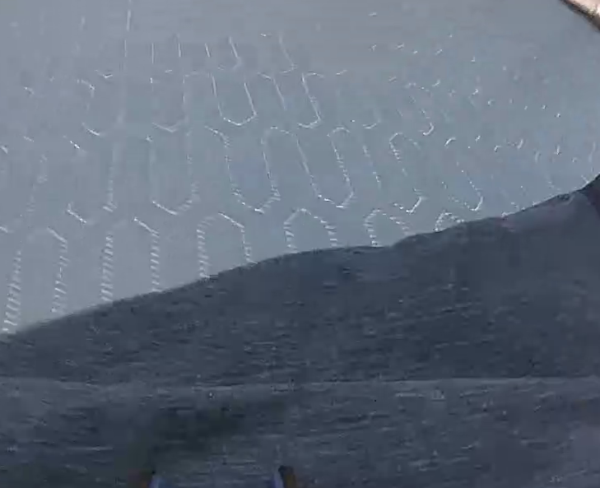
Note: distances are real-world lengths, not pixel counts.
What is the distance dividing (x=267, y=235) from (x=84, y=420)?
0.360 ft

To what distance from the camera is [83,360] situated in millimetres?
158

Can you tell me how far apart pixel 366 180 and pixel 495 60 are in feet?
1.019

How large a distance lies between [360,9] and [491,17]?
243mm

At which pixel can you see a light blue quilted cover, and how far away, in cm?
(135, 108), 27.8 cm

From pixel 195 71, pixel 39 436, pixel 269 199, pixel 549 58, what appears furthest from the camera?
pixel 549 58

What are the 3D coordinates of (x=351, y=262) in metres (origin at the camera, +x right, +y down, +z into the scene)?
(0.021, 0.007, 0.212)

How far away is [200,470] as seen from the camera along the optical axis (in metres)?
0.137

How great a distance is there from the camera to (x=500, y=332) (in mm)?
198

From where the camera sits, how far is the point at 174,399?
15.0 cm

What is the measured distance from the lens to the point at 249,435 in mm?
148

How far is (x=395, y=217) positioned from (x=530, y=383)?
0.099m

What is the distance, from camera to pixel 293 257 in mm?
209

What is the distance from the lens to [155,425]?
144 mm

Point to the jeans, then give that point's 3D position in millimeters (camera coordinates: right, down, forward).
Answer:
(383,331), at (32, 32, 187)

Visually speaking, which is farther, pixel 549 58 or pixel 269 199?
pixel 549 58

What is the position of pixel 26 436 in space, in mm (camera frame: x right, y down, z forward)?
(-85, 57, 132)

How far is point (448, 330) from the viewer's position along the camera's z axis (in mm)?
193

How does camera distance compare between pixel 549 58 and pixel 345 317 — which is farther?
pixel 549 58
